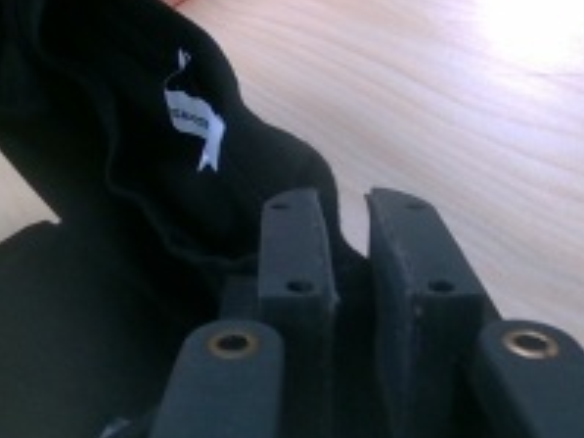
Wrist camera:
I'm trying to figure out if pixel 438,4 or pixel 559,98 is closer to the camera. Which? pixel 559,98
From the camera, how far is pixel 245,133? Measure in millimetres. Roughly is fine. 195
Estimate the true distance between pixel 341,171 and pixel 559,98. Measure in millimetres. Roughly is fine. 112
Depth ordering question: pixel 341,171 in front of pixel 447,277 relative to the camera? no
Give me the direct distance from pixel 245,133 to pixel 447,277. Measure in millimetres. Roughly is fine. 123
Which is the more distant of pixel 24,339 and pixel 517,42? pixel 517,42
